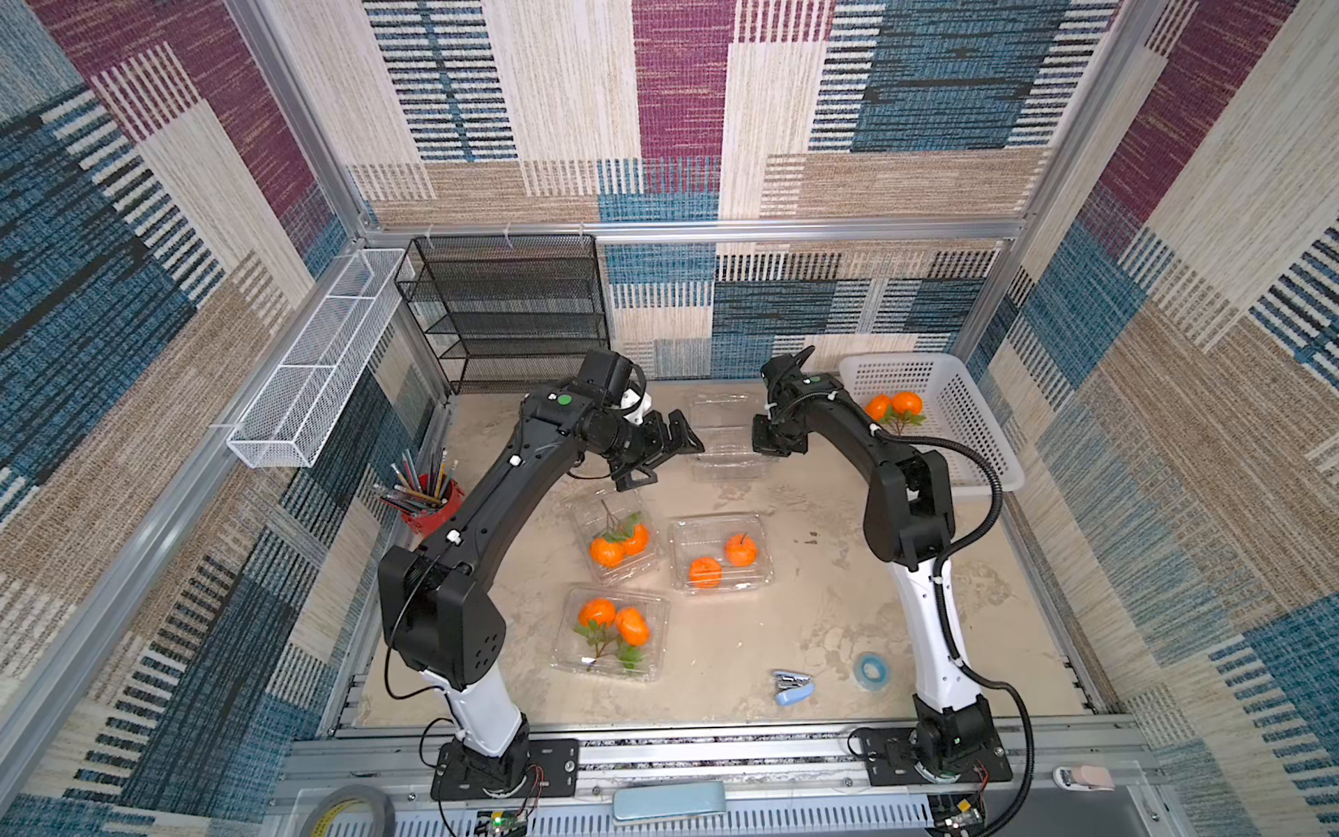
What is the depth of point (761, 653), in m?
0.855
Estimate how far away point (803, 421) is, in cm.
80.3
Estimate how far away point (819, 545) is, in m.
0.972
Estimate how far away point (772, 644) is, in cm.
85.9
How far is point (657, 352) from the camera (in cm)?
121.1
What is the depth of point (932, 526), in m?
0.645
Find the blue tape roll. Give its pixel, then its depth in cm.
(872, 672), 83.0 cm
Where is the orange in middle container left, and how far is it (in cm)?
(705, 572), 88.8 cm
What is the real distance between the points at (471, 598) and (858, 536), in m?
0.741
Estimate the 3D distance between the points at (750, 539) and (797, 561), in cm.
9.8
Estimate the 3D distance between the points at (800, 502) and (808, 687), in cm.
34.3
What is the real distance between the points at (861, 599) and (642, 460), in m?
0.477
